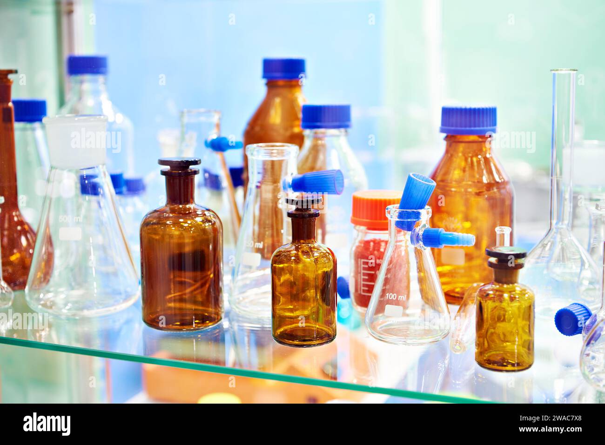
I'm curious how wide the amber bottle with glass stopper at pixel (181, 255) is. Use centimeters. For the amber bottle with glass stopper at pixel (181, 255), the width is 6.6cm.
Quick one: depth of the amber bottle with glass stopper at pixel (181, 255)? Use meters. From the viewpoint of this photo, the amber bottle with glass stopper at pixel (181, 255) is 0.826m away.
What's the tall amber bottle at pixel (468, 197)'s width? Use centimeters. A grasp on the tall amber bottle at pixel (468, 197) requires a jaw opening of about 6.9cm.
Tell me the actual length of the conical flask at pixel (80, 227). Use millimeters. The longest measurement of the conical flask at pixel (80, 227) is around 175mm.
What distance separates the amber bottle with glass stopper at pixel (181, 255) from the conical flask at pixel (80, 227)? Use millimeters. Between the amber bottle with glass stopper at pixel (181, 255) and the conical flask at pixel (80, 227), the distance is 118mm.
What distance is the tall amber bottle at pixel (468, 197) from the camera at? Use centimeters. The depth of the tall amber bottle at pixel (468, 197) is 86.9cm.
